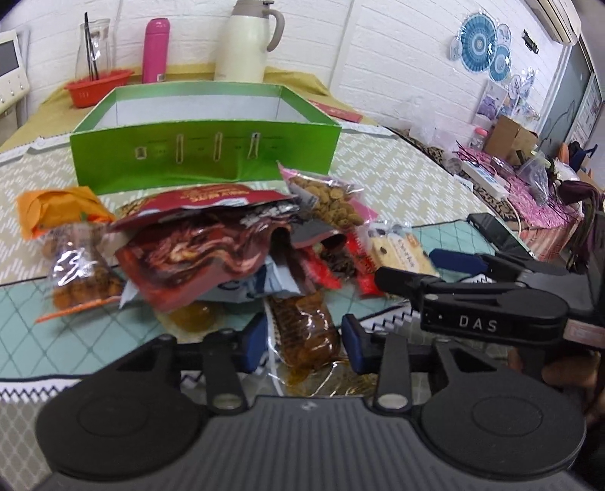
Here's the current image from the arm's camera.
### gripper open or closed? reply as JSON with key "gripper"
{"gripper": "open"}

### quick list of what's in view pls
snack packets, green box, cream jug, pink bottle, red dish, cardboard box, black grippers

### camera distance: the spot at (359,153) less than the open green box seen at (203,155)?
No.

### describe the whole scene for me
A black gripper is held over a table covered with a patterned cloth, facing a pile of packaged snacks. Behind the pile is an open green box with a white inside, and further back are a cream jug, a pink bottle and a red dish. The wall is white brick with round blue decorations on the right.

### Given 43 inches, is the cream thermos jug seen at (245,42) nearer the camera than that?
Yes.

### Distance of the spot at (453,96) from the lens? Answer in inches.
40.2 inches.

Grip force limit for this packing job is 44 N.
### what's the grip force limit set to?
The grip force limit is 44 N.

